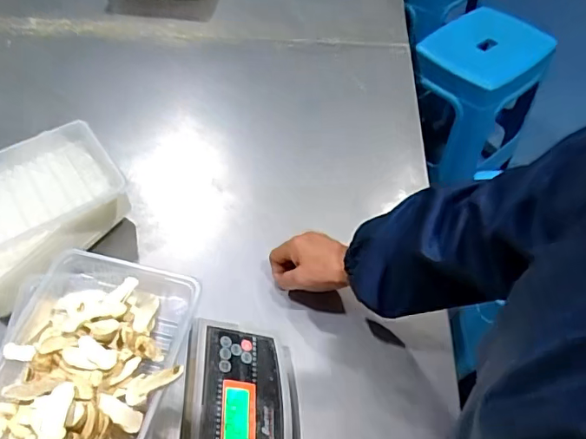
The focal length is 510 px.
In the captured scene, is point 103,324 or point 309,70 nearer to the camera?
point 103,324

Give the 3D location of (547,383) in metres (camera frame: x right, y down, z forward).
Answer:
(0.113, 0.073, 0.234)

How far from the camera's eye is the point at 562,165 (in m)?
0.377

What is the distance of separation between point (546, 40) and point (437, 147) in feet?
1.642

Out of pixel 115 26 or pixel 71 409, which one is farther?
pixel 115 26

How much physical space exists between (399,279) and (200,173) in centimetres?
33.8

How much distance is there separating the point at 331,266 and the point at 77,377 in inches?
10.77

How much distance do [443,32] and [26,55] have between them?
1.033 m

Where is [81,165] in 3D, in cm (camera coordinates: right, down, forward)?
(-26.5, -6.8, 62.0)

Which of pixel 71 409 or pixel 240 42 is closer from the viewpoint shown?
pixel 71 409

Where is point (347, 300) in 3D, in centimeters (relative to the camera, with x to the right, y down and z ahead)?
(6.4, 9.6, 60.4)

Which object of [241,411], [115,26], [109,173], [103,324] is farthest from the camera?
[115,26]

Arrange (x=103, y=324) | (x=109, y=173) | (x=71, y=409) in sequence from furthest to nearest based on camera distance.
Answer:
1. (x=109, y=173)
2. (x=103, y=324)
3. (x=71, y=409)

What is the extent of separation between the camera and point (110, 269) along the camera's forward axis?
1.568 ft

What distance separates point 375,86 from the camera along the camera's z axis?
0.894 m

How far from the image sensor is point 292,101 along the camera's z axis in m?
0.880

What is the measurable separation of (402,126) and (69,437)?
2.340 feet

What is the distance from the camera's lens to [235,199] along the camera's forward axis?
712mm

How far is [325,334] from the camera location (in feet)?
1.925

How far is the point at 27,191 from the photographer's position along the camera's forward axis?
592mm

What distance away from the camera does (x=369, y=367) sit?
0.565 m

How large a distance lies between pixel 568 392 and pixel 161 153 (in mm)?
605

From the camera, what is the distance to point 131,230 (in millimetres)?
667
